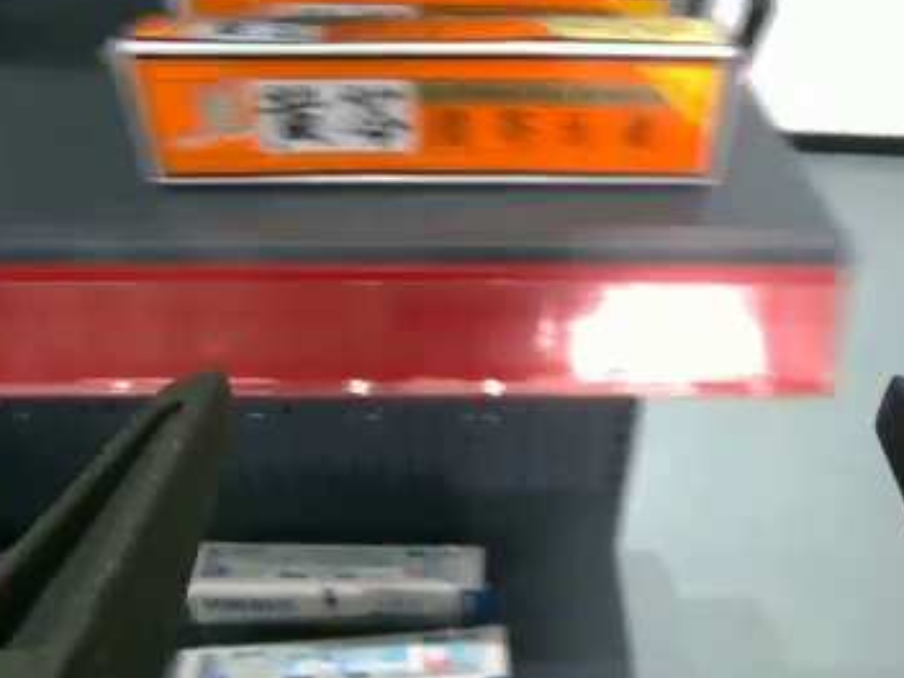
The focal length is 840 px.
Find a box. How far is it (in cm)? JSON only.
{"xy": [553, 98], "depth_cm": 26.3}
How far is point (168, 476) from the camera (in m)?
0.10
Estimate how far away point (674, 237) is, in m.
0.26
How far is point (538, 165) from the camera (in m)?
0.28
